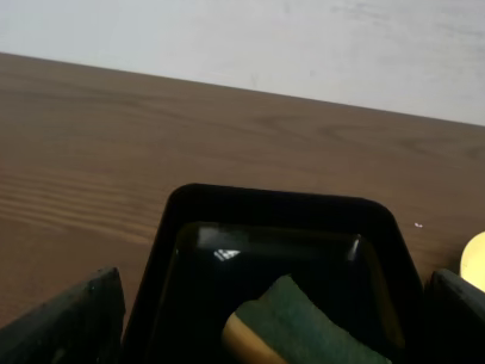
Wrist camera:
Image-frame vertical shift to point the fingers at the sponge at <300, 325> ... Down
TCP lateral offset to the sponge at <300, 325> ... Right by 17 millimeters
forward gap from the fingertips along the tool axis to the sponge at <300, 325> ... 97 millimeters
